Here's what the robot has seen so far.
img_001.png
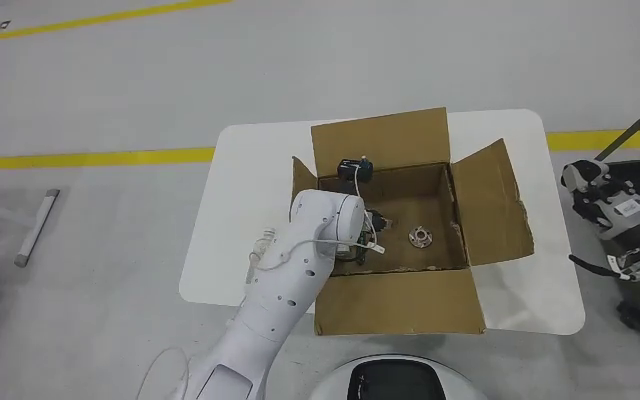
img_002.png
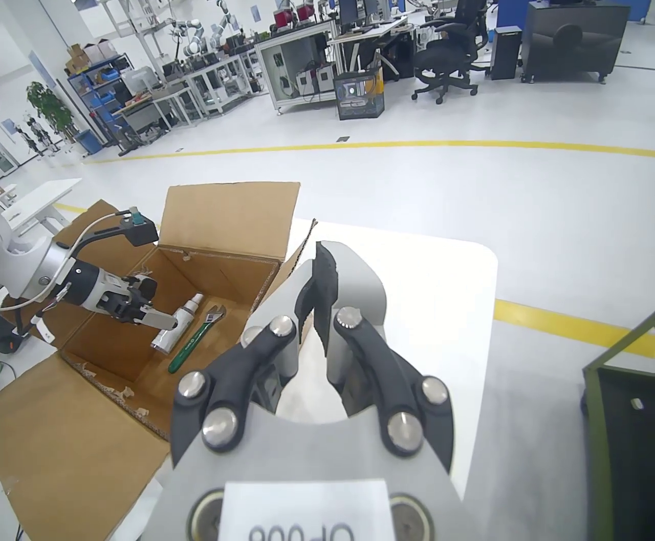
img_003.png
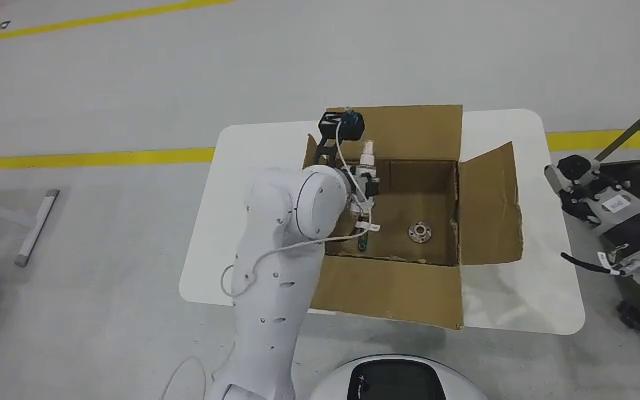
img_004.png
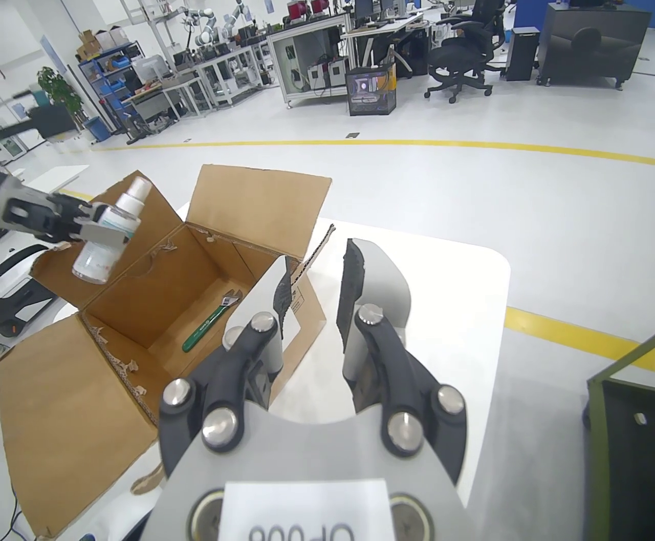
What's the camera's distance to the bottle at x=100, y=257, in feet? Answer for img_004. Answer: 0.9 ft
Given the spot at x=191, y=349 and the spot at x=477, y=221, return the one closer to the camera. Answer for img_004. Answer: the spot at x=191, y=349
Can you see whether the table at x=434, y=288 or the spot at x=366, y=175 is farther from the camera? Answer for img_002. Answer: the spot at x=366, y=175
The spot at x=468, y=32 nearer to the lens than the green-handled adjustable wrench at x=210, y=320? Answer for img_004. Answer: no
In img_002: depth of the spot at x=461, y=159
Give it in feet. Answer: 5.6 ft
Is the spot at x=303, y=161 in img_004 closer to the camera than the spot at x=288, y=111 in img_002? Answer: yes
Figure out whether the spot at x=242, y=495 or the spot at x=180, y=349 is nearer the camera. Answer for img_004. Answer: the spot at x=242, y=495
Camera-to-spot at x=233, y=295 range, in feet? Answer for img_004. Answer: 1.7 ft
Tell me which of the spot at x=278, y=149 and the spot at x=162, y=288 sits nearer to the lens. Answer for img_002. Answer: the spot at x=162, y=288
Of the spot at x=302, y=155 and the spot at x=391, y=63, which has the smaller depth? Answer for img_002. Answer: the spot at x=302, y=155
